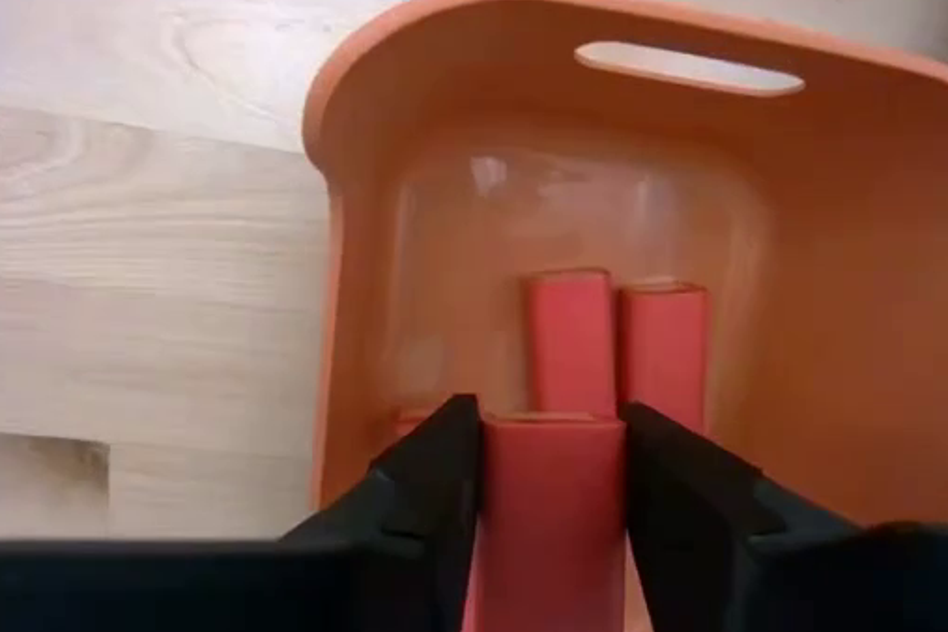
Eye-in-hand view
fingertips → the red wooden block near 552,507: 21 millimeters
